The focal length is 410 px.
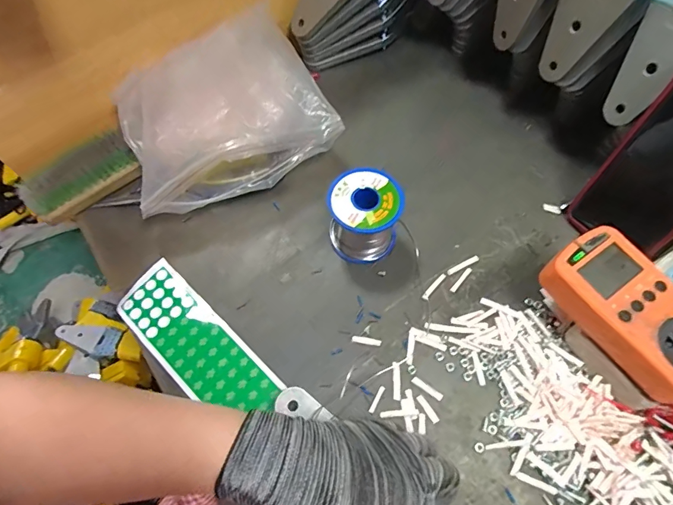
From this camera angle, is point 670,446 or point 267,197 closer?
point 670,446

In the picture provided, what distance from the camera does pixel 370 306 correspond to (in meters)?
0.37

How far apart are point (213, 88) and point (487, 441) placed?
386 mm

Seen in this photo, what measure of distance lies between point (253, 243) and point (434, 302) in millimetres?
184

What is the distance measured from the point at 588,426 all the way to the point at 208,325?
0.32 metres

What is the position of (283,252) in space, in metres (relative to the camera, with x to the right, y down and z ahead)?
(-0.052, 0.000, 0.402)

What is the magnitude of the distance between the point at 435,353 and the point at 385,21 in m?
0.40

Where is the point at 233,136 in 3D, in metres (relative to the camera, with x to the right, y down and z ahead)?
(-0.096, -0.108, 0.380)

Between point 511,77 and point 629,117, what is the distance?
0.16 metres

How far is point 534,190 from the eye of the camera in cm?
43.7

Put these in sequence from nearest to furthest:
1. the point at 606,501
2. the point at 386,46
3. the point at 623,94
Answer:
the point at 606,501 → the point at 623,94 → the point at 386,46

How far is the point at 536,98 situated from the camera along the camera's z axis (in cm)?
48.3

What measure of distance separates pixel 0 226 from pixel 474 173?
1.54 metres

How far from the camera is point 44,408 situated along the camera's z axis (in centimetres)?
24.8

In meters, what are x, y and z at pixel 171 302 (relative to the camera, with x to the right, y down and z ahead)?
(-0.151, 0.046, 0.372)

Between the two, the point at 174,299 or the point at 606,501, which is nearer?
the point at 606,501

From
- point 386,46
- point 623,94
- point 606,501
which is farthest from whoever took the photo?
point 386,46

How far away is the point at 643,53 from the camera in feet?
1.13

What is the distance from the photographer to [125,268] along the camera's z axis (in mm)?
407

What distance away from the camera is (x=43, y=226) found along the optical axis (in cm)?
135.6

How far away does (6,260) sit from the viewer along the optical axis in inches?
52.03

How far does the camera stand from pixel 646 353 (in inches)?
11.08

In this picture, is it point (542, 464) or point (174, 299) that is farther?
point (174, 299)
